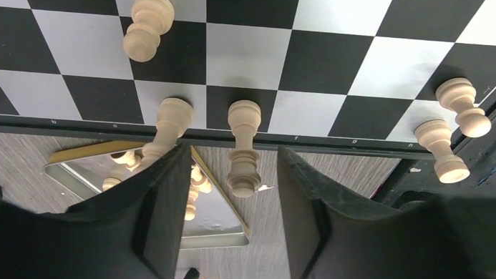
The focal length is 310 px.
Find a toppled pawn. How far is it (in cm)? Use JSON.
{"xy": [433, 131], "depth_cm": 16.7}
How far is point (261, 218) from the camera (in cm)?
32.2
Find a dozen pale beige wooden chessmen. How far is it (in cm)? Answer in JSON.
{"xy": [152, 10], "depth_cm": 11.4}
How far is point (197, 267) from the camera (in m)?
0.455
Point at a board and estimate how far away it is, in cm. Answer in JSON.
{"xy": [326, 28], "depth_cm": 12.8}
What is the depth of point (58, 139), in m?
0.226
